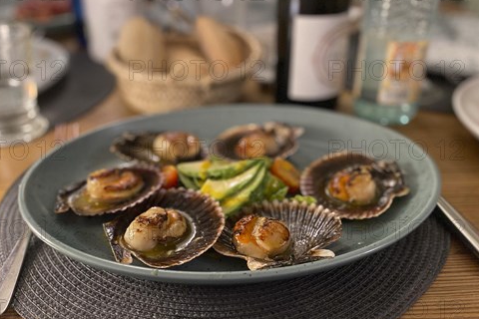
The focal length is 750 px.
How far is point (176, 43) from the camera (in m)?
0.85
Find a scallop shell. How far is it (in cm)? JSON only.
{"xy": [300, 229], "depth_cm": 55.4}
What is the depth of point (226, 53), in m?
0.79
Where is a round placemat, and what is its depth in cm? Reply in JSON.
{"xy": [214, 311], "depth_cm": 50.5}
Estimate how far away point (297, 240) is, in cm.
54.6
